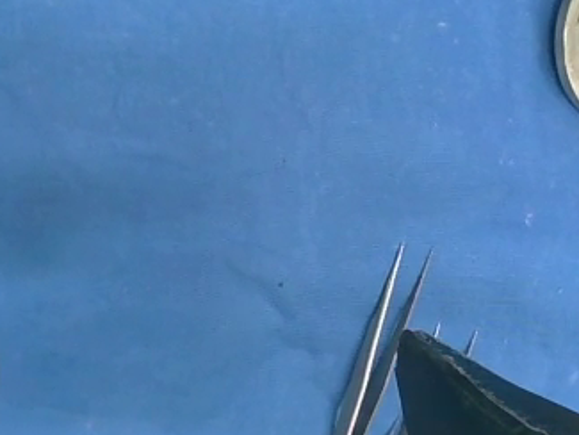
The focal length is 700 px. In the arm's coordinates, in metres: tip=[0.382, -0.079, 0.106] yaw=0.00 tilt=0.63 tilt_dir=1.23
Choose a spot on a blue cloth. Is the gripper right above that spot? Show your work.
Blue cloth: pixel (102, 82)
Where the gripper would land: (146, 242)
Gap right in the image ≈ -0.012 m
Gap up in the image ≈ 0.050 m
Image right, in the arm's axes = (cos(yaw), sin(yaw)) = (cos(0.00), sin(0.00)) = (1.000, 0.000)
Image up, in the arm's axes = (-sin(yaw), cos(yaw)) = (0.000, 1.000)
Move = gap right × image right + gap up × image up = -0.012 × (1.000, 0.000) + 0.050 × (0.000, 1.000) = (-0.012, 0.050) m
Target = tip + move = (0.382, -0.079) + (-0.012, 0.050) = (0.370, -0.029) m
Distance to move = √((-0.012)² + 0.050²) = 0.051 m
Lined up (within 0.02 m)? 0.051 ≥ 0.02, so no
